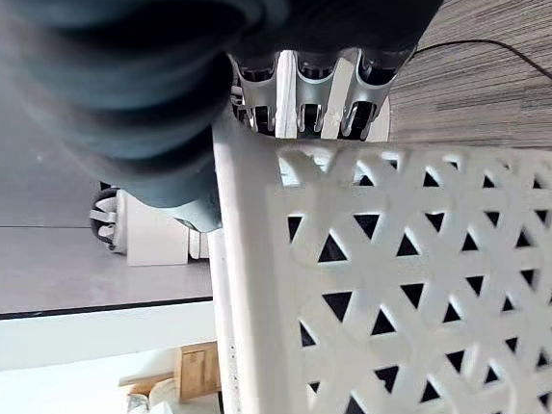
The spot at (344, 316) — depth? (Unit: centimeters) Maybe 7.4 cm.
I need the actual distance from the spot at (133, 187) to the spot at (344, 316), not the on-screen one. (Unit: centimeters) It comes to 6.4 cm.
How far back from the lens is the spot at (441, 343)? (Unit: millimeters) 82 mm from the camera.
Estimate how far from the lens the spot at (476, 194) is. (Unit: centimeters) It's 9.5 cm away.
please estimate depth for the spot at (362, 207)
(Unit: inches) It's about 3.2 in away.
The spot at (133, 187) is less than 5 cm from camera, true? no
